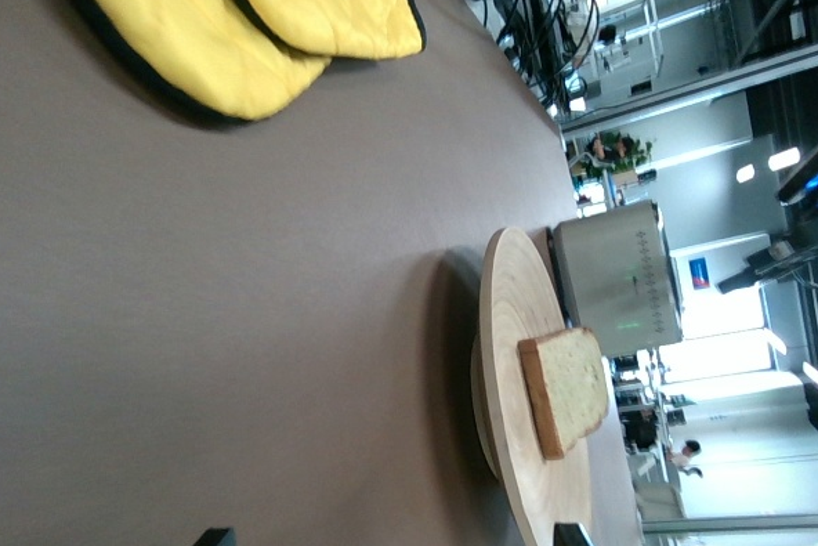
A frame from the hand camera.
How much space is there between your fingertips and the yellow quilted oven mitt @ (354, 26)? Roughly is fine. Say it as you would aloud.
two hundred thirty-four millimetres
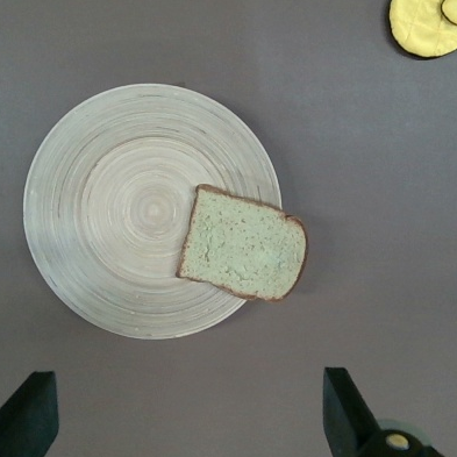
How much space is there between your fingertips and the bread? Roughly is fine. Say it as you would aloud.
three hundred fifty-four millimetres
